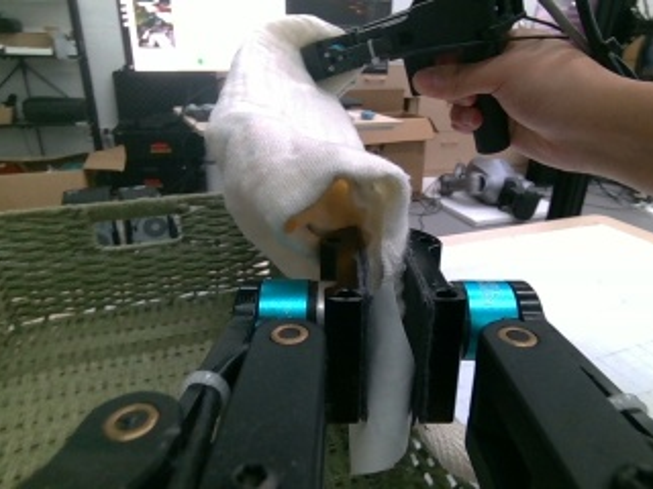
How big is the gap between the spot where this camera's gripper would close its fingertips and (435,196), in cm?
286.4

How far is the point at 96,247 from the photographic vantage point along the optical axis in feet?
1.403

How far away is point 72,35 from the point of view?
8.164ft

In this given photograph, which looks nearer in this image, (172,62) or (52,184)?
(172,62)

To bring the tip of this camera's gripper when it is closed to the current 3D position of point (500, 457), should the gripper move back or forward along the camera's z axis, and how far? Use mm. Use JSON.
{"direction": "back", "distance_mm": 43}

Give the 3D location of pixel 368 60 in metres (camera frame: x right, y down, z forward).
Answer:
(0.026, -0.116, 0.277)

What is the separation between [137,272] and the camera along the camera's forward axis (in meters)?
0.449

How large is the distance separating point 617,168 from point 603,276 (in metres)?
0.388

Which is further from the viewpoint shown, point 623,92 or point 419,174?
point 419,174

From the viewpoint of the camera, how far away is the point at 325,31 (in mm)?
295

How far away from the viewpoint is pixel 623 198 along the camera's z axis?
313.7 centimetres

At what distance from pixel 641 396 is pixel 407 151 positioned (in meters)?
2.411

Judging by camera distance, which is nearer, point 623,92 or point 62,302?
point 623,92

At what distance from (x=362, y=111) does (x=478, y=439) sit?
1966mm

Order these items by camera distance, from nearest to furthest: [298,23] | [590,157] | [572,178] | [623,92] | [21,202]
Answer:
1. [623,92]
2. [590,157]
3. [298,23]
4. [572,178]
5. [21,202]

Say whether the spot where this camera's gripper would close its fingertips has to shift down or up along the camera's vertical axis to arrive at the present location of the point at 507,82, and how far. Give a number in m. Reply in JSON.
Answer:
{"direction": "up", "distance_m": 0.103}

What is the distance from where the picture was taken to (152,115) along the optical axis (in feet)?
9.176

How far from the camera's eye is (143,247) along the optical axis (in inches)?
17.49

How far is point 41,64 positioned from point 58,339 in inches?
118.22

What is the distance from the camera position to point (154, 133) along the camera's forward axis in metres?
2.606

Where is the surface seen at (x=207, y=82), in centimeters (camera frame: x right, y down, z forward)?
(-50.0, -68.0, 184.9)

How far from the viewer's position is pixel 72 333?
42.0 cm

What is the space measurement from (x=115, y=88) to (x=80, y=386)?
2863 mm

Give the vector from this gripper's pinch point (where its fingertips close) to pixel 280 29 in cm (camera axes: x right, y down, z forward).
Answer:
(-4.1, -14.5, 17.1)

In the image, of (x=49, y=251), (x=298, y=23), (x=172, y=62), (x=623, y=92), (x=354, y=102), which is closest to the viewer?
(x=623, y=92)

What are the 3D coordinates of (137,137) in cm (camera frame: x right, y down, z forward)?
(-112.7, -64.1, 264.1)

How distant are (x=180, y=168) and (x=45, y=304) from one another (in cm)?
238.9
